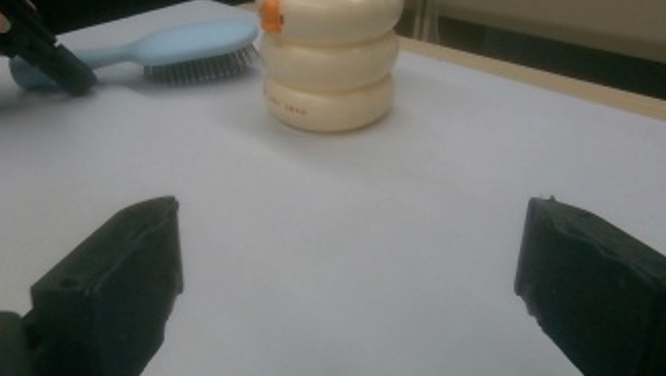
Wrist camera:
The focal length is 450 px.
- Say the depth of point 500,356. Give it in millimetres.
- 189 millimetres
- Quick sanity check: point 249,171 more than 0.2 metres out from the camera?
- Yep
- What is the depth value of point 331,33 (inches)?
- 11.3 inches
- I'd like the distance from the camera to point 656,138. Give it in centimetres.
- 33.7 centimetres
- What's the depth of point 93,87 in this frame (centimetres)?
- 39.6 centimetres
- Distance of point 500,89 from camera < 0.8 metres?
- Yep
